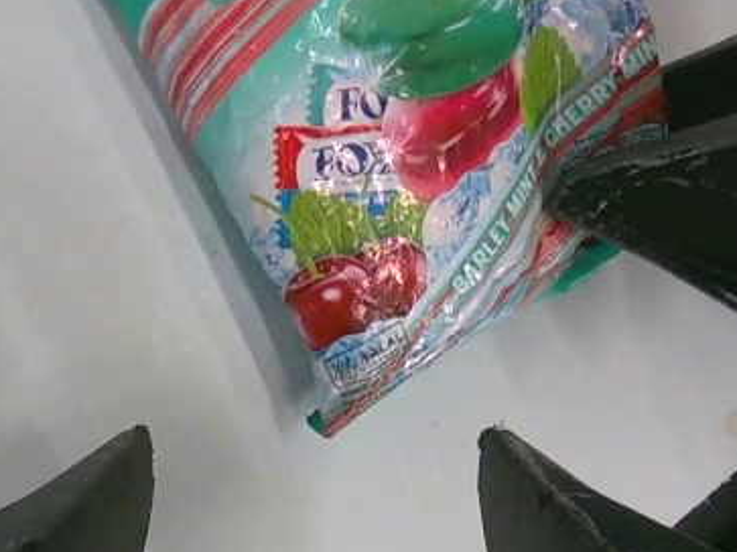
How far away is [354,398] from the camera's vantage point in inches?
7.28

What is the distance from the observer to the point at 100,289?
0.175m

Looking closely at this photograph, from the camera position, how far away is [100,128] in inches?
7.12

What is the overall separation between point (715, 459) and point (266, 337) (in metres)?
0.186

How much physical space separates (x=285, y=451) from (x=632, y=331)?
0.448 ft

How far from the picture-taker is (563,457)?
9.73 inches

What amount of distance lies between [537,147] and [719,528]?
0.175 meters

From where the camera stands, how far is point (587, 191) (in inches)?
7.96

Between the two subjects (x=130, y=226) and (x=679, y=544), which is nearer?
(x=679, y=544)

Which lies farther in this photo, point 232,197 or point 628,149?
point 628,149

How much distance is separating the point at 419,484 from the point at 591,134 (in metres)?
0.103

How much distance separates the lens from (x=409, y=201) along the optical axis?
18.5 cm

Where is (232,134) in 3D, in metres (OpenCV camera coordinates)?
(-0.029, -0.030, 0.173)

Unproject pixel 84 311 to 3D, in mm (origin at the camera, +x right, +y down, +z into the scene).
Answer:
(-63, 8, 172)

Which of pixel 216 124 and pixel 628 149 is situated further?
pixel 628 149

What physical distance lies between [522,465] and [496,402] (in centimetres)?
11.4

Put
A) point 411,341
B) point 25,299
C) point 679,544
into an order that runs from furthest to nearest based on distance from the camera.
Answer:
point 411,341, point 25,299, point 679,544

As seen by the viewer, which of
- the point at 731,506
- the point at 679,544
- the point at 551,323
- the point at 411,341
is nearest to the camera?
the point at 679,544

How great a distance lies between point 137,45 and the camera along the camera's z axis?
189 mm

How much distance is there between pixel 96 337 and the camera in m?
0.173

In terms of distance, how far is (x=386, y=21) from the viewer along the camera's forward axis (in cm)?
18.0

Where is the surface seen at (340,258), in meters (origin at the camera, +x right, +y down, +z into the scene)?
(-0.007, -0.004, 0.179)

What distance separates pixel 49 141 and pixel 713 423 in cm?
24.3
